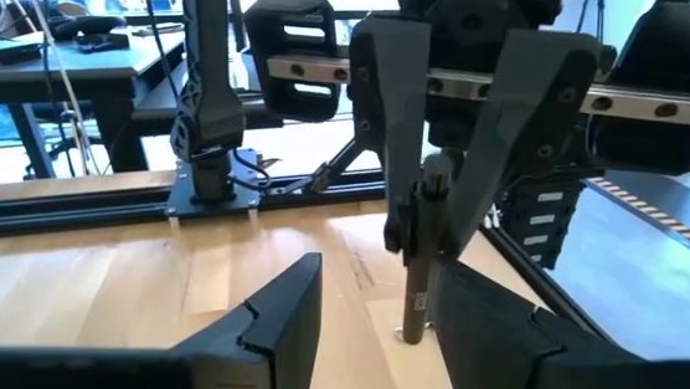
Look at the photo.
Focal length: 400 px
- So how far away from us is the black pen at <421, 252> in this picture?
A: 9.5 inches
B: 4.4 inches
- B
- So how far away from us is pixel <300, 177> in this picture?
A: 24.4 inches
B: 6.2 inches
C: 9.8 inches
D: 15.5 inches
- A
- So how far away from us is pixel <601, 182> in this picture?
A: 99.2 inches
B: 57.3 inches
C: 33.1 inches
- A
